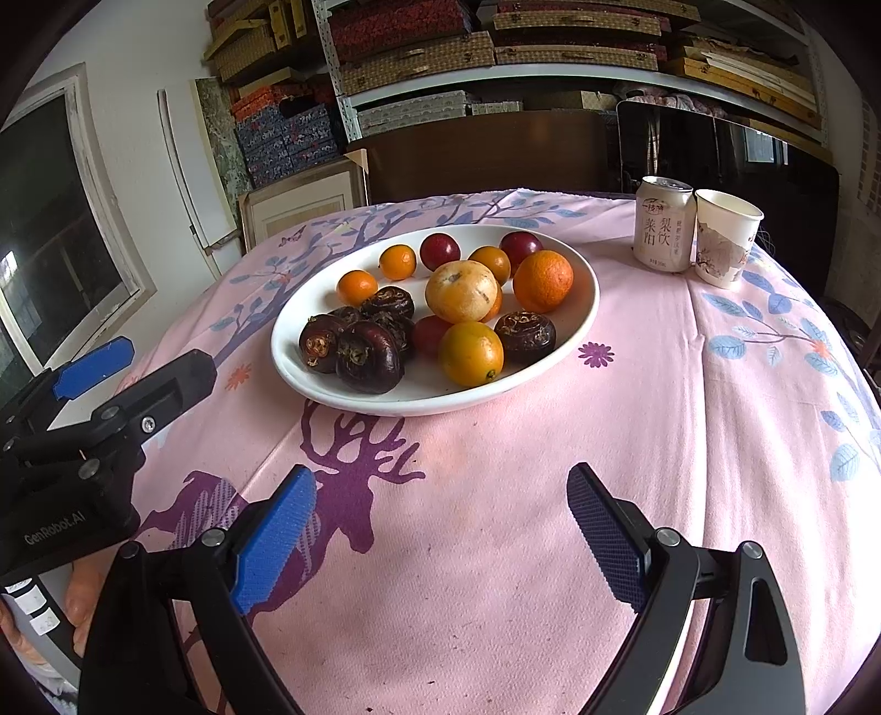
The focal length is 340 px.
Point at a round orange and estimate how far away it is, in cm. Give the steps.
Location: (543, 279)
Opposite edges: (522, 261), (562, 301)
Apparent span = sqrt((562 - 522)^2 + (301 - 261)^2) = 57 px
Real span ≈ 4.0 cm
Distance = focal length * real span / apparent span = 340 * 4.0 / 57 = 23.9 cm
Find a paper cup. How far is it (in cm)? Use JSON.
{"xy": [720, 252], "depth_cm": 22.0}
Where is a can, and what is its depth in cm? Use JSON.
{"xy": [665, 202], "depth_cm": 23.2}
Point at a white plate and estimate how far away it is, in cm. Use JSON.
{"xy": [423, 388], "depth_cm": 21.1}
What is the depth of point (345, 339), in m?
0.206
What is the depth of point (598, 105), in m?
0.772
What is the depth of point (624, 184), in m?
0.816
